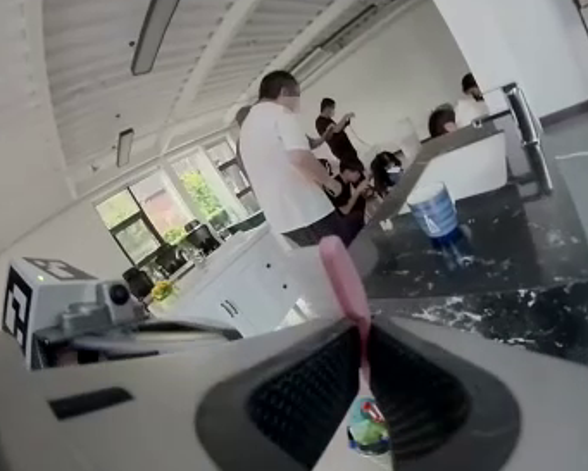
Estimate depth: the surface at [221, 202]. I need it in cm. 569.9cm
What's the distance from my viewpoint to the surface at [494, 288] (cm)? 26.4cm
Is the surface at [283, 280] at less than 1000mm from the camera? no
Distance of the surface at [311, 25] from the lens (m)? 3.416m
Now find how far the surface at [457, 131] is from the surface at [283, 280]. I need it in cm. 165.7cm
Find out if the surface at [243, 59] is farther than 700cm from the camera no
